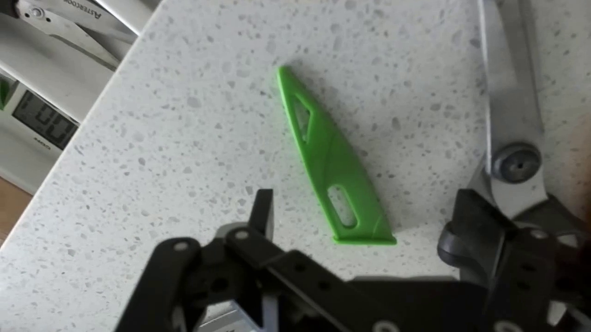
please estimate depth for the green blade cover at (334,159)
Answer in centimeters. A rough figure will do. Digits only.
15

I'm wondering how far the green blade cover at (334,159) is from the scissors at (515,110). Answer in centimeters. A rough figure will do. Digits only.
8

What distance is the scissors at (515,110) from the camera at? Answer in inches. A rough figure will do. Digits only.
5

